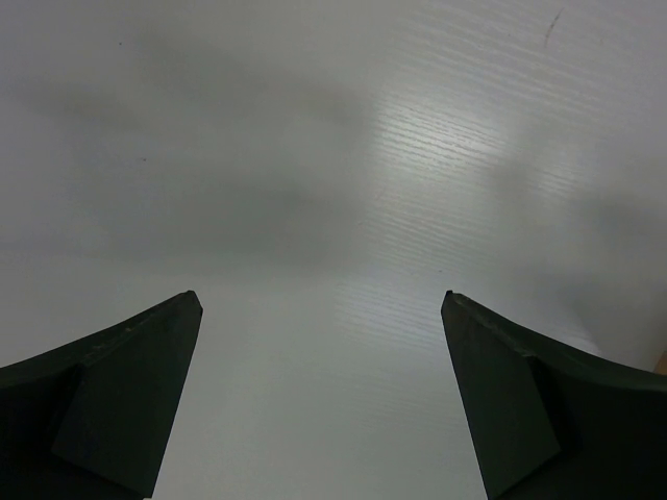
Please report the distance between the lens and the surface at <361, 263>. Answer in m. 0.236
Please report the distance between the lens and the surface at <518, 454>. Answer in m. 0.090
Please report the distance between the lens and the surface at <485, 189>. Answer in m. 0.222
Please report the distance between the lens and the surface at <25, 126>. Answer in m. 0.199
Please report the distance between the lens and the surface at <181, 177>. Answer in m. 0.212
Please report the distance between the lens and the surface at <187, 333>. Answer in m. 0.138
